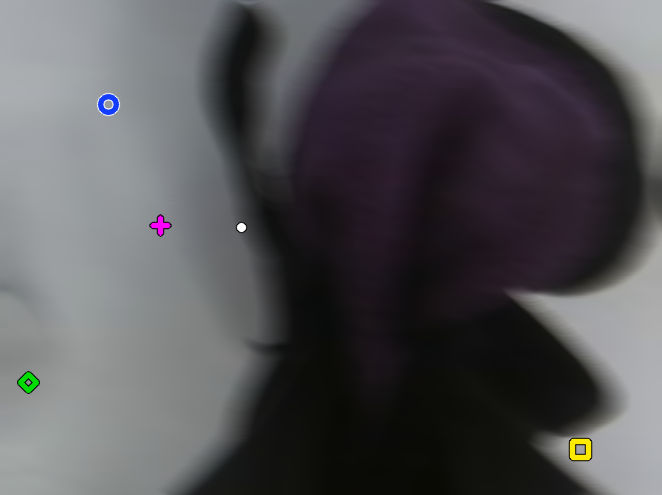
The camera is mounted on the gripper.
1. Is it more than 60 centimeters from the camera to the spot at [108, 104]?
No.
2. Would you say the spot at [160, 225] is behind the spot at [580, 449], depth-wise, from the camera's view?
Yes.
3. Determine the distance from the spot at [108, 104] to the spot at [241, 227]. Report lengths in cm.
6.2 centimeters.
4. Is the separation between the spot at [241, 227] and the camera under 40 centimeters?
Yes.
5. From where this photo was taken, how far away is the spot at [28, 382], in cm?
25.3 centimeters.
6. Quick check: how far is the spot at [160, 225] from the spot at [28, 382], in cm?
7.0 centimeters.
